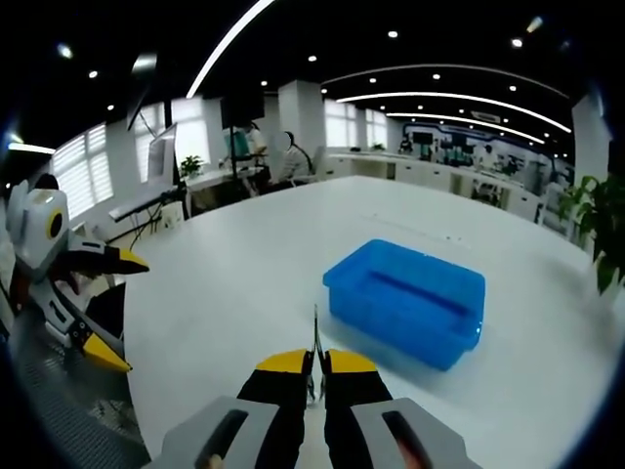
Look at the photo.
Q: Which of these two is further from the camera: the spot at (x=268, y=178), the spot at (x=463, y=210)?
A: Between the spot at (x=268, y=178) and the spot at (x=463, y=210), the greater distance from the camera belongs to the spot at (x=268, y=178).
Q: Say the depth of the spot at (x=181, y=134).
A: The image puts the spot at (x=181, y=134) at a depth of 3.2 meters.
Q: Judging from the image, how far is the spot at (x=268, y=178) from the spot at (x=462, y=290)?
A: The Euclidean distance from the spot at (x=268, y=178) to the spot at (x=462, y=290) measures 2.7 meters.
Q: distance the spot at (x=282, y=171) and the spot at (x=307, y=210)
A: The spot at (x=282, y=171) and the spot at (x=307, y=210) are 1.9 meters apart.
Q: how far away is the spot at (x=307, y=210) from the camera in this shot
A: The distance from the camera to the spot at (x=307, y=210) is 0.6 meters.
